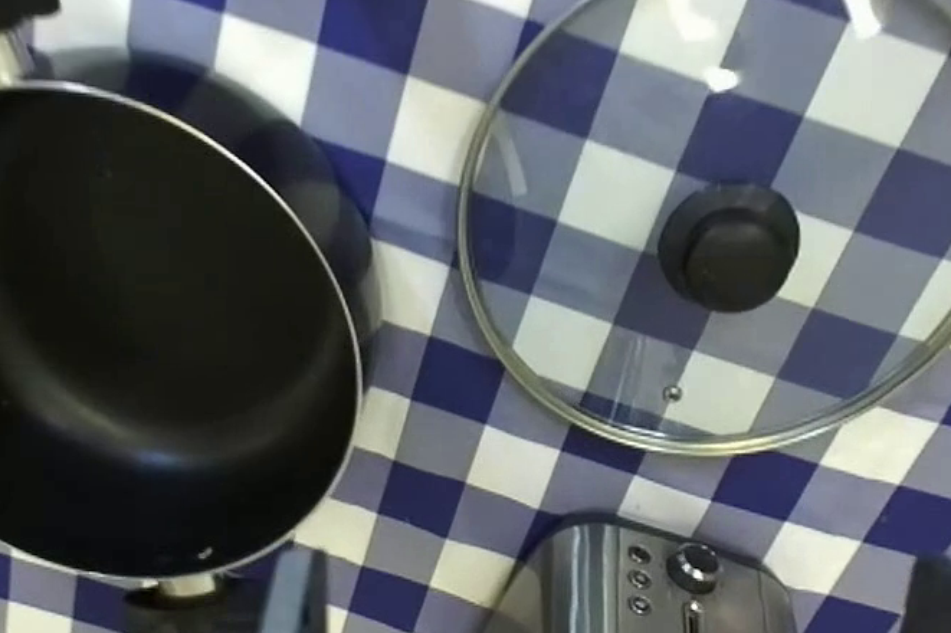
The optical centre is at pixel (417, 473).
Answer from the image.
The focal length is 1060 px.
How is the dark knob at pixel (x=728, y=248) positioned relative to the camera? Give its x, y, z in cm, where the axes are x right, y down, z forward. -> (13.5, -9.5, 45.0)
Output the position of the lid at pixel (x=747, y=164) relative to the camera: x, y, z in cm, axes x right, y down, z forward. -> (15.3, -14.0, 48.2)
